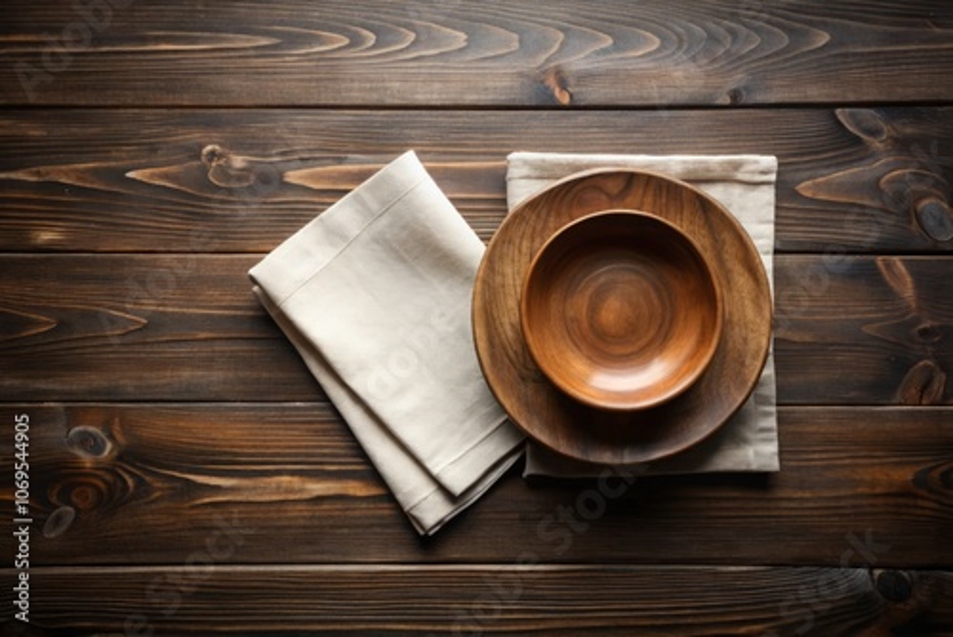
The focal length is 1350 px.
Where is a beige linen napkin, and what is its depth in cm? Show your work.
Location: (395, 336)
Edges: (349, 195), (456, 512)
Apparent size = sqrt((456 - 349)**2 + (512 - 195)**2) = 335 px
Physical size ~ 28.6 cm
Distance from the camera = focal length * physical size / apparent size = 1350 * 28.6 / 335 = 115.3 cm
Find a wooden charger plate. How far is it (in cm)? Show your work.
Location: (622, 426)
Edges: (473, 334), (770, 304)
Apparent size = sqrt((770 - 473)**2 + (334 - 304)**2) = 299 px
Physical size ~ 24.3 cm
Distance from the camera = focal length * physical size / apparent size = 1350 * 24.3 / 299 = 109.7 cm
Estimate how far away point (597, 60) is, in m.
1.204
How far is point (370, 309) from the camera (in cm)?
116.2
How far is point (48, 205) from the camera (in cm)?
120.0
